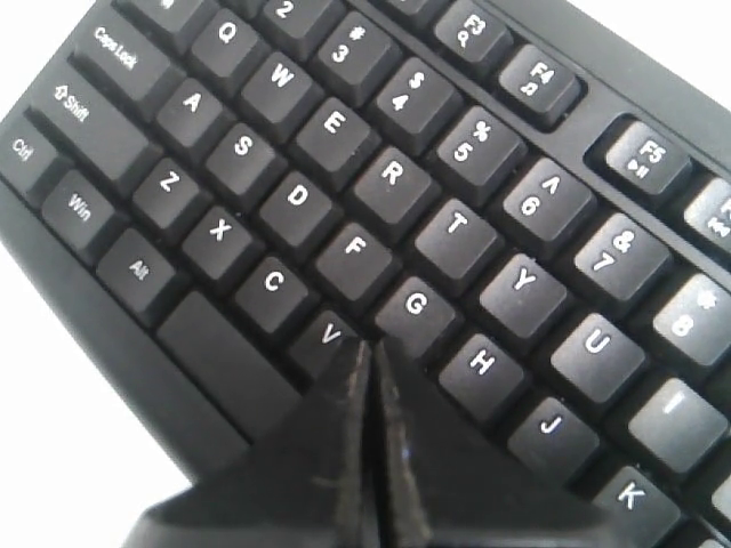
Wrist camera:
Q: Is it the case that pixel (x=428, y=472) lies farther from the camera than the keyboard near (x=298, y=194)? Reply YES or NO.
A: NO
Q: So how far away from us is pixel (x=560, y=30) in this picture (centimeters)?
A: 12.9 cm
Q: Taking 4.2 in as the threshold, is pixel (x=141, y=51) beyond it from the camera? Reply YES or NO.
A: YES
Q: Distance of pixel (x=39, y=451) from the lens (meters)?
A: 0.162 m
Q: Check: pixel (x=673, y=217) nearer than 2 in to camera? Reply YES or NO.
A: NO
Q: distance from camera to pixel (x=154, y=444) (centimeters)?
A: 15.6 cm
